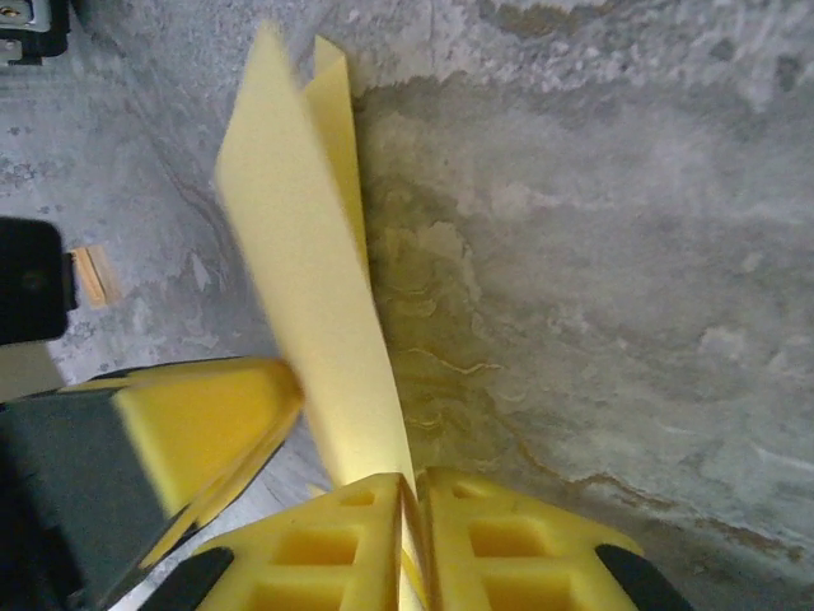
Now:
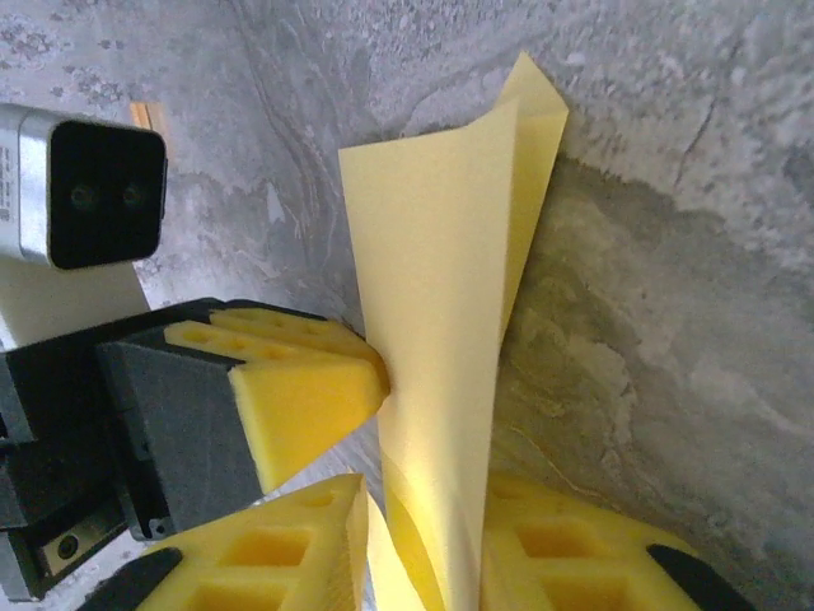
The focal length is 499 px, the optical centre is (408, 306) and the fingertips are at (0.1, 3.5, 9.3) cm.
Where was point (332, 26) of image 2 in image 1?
[207, 86]
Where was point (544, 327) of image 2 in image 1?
[400, 237]
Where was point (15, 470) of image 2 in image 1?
out of view
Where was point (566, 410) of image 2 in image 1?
[436, 301]
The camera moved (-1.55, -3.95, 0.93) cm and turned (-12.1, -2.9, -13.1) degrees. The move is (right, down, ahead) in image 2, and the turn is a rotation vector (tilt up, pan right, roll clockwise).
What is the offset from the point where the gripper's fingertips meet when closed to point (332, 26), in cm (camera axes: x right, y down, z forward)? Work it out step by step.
Same point in image 1: (207, 86)
Lens distortion: small
Without the rotation = (207, 86) rotated by (12.1, 2.9, 13.1) degrees = (284, -93)
Parallax in y = -93 − 26 = -119 px
Pixels from centre = -93 − 306 = -399 px
Depth = (focal length × move down − pixels from centre × move ahead) ÷ parallax = (499 × (-3.95) − (-399) × 0.93) ÷ (-119) = (-1971.05 − (-371.07)) ÷ (-119) = -1599.98 ÷ (-119) = 13.4 cm
Right of the camera = (x − centre x) × depth ÷ focal length = (332 − 408) × 13.4 ÷ 499 = -2.0 cm
Down from the camera = (y − centre y) × depth ÷ focal length = (26 − 306) × 13.4 ÷ 499 = -7.5 cm
Offset = (right, down, depth) − fingertips = (-2.0, -7.5, 13.4) − (0.1, 3.5, 9.3) = (-2.1, -11.0, 4.1) cm
Between the fingers? no
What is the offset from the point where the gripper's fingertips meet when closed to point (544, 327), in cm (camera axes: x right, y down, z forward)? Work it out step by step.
Same point in image 1: (400, 237)
Lens distortion: small
Without the rotation = (400, 237) rotated by (12.1, 2.9, 13.1) degrees = (455, 128)
Parallax in y = 128 − 327 = -199 px
Pixels from centre = 128 − 306 = -178 px
Depth = (focal length × move down − pixels from centre × move ahead) ÷ parallax = (499 × (-3.95) − (-178) × 0.93) ÷ (-199) = (-1971.05 − (-165.54)) ÷ (-199) = -1805.51 ÷ (-199) = 9.1 cm
Right of the camera = (x − centre x) × depth ÷ focal length = (544 − 408) × 9.1 ÷ 499 = 2.5 cm
Down from the camera = (y − centre y) × depth ÷ focal length = (327 − 306) × 9.1 ÷ 499 = 0.4 cm
Offset = (right, down, depth) − fingertips = (2.5, 0.4, 9.1) − (0.1, 3.5, 9.3) = (2.4, -3.1, -0.2) cm
Between the fingers? no
